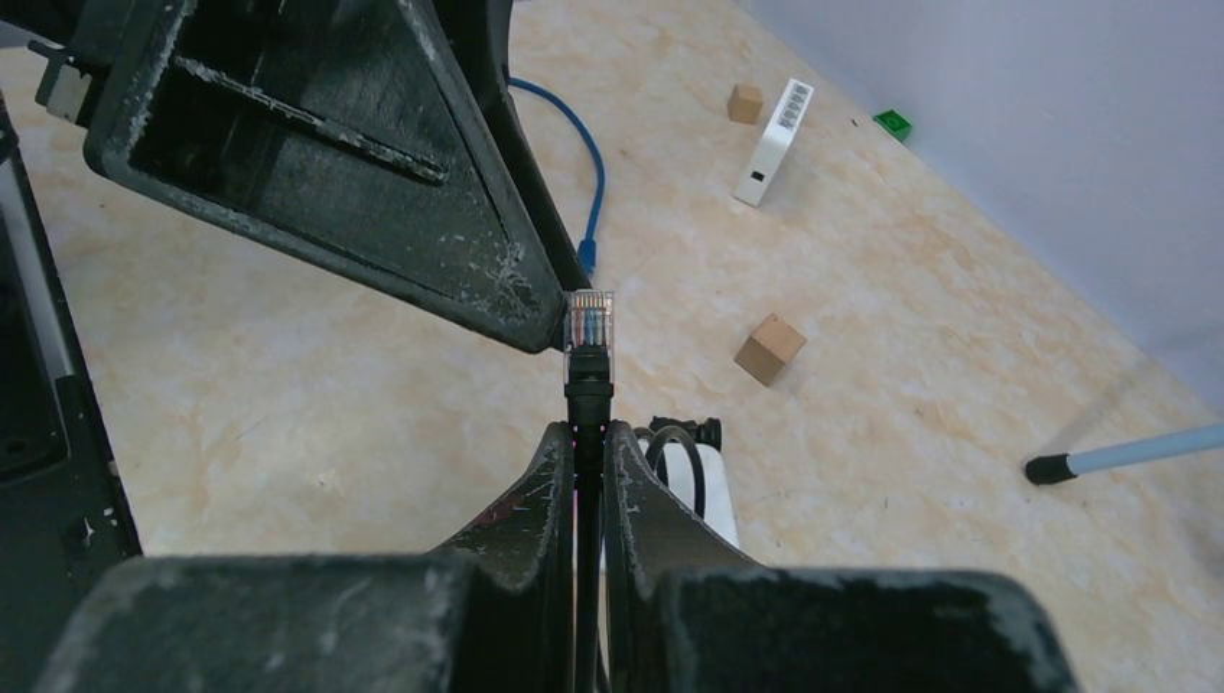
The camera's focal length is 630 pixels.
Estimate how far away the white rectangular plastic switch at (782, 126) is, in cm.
53.5
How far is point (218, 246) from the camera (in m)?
0.383
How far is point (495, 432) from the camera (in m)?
0.355
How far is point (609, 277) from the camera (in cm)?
44.2
